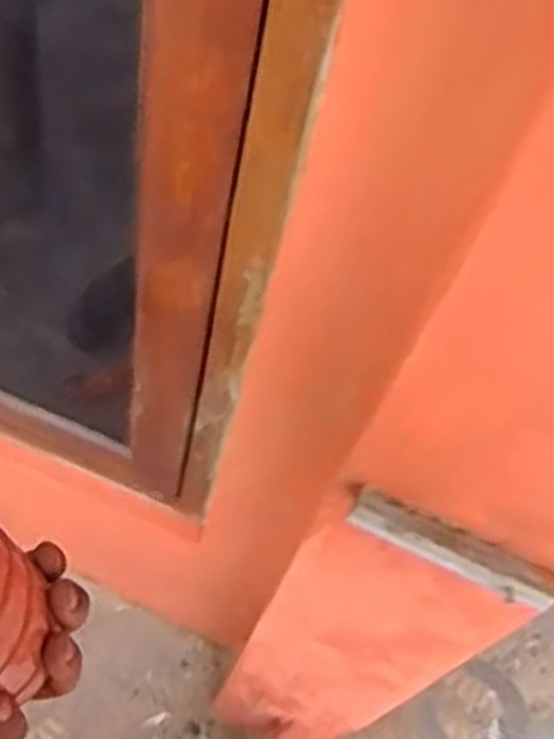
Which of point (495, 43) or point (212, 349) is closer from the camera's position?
point (495, 43)

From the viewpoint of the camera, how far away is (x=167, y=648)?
1528mm

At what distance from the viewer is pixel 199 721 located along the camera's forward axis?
146.6cm

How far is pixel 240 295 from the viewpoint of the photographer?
2.508 ft

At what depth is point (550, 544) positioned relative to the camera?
24.19 inches

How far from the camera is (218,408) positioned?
94.6 cm

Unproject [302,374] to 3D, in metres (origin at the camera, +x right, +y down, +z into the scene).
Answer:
(0.020, 0.003, 0.836)

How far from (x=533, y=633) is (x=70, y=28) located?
132.8cm

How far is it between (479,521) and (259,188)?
259 millimetres

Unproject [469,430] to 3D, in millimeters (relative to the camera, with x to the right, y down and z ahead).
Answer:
(104, 32, 546)

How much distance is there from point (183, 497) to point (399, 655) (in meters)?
0.37

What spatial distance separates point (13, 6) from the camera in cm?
178.4

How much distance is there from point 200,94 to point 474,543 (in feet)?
1.10

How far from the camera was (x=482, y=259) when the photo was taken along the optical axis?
1.399 feet

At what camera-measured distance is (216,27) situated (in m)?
0.55

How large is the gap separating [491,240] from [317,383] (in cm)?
40.9

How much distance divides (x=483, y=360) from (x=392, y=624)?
422mm

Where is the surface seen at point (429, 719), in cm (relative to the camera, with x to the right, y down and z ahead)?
(22.2, 51.9, 150.5)

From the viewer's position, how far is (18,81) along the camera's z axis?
1.83 m
